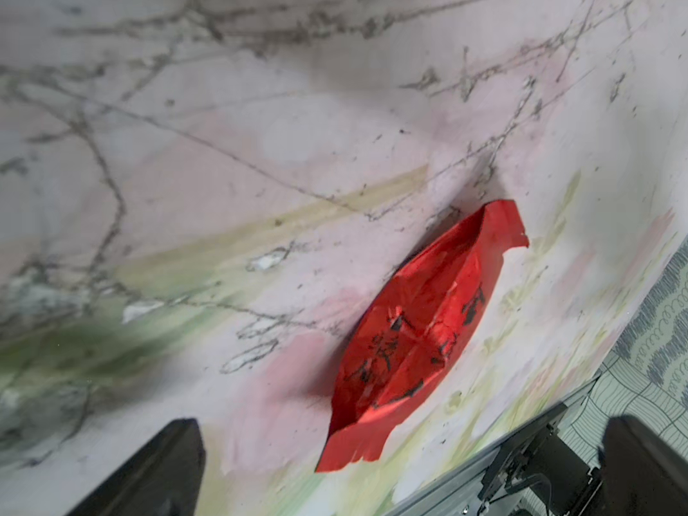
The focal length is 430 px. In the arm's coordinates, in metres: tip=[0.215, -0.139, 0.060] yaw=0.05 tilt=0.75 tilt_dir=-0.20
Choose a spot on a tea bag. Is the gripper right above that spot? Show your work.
Tea bag: at (421, 335)
Spot straight below the gripper: (296, 316)
Offset right in the picture ≈ 0.032 m
Offset up in the picture ≈ -0.019 m
Picture right, in the arm's axes = (cos(yaw), sin(yaw)) = (cos(0.05), sin(0.05)) = (0.999, 0.050)
Picture up, in the arm's axes = (-sin(yaw), cos(yaw)) = (-0.050, 0.999)
Move = offset right × picture right + offset up × picture up = 0.032 × (0.999, 0.050) + (-0.019) × (-0.050, 0.999) = (0.033, -0.017) m
Goal = tip + move = (0.215, -0.139) + (0.033, -0.017) = (0.248, -0.156) m
Length of the move = √(0.033² + (-0.017)²) = 0.037 m
Lined up (within 0.02 m)? 0.037 ≥ 0.02, so no
